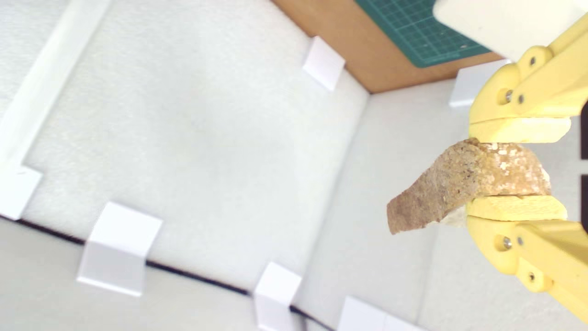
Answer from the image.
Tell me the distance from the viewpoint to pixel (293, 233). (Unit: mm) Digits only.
605

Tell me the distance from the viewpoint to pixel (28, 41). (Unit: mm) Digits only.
375

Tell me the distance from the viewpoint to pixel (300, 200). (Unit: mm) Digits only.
610

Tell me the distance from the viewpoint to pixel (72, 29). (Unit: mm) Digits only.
399

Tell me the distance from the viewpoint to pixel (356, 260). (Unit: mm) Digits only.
551

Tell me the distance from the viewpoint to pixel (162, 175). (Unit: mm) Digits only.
471

